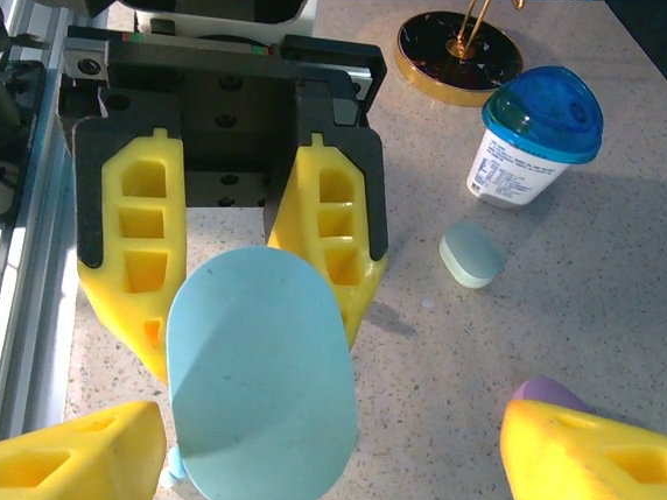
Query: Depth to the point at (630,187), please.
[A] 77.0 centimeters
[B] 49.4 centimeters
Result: B
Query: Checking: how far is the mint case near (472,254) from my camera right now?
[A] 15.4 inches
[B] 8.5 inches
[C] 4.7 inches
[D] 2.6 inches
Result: A
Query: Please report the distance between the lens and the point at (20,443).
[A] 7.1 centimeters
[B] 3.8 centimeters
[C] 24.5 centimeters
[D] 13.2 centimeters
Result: A
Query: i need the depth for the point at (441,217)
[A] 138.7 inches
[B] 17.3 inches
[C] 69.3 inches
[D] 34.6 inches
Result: B
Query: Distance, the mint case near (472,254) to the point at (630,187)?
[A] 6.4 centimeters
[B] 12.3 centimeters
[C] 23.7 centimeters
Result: C
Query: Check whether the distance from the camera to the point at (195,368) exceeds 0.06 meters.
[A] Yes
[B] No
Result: A
